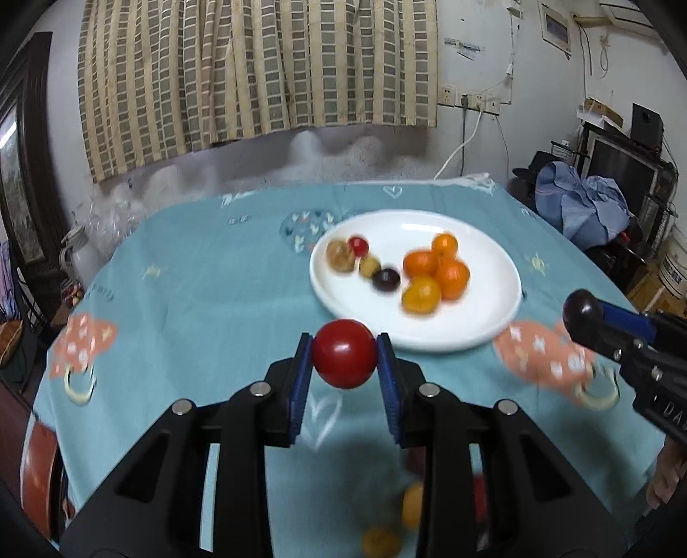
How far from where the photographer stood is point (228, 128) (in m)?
0.712

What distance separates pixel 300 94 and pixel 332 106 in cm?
14.2

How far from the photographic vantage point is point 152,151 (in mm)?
768

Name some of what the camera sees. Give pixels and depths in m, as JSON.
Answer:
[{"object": "brown fruit", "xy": [340, 256], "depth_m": 0.308}, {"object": "red tomato", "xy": [344, 352], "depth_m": 0.102}, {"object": "striped curtain", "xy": [257, 78], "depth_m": 0.638}, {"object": "white plate", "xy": [494, 308], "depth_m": 0.260}, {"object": "blue tablecloth", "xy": [206, 274], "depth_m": 0.334}]

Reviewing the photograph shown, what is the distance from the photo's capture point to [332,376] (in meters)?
0.102

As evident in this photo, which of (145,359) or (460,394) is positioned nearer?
(460,394)

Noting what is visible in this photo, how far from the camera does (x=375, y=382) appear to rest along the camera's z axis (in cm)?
21.3

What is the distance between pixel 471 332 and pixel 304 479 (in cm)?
20.7

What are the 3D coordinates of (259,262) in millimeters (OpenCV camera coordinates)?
(-115, -13, 350)

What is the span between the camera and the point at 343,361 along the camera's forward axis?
0.329ft

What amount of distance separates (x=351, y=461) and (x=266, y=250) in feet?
0.974

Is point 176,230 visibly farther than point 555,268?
Yes

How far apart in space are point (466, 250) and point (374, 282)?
15.8 cm

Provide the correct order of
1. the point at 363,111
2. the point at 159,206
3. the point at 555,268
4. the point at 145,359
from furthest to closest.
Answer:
the point at 159,206, the point at 363,111, the point at 555,268, the point at 145,359

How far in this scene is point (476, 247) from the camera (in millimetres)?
342

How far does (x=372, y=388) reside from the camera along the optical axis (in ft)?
0.684

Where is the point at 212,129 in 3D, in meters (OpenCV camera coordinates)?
(-0.420, -0.459, 0.682)

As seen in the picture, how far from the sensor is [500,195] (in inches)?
19.70
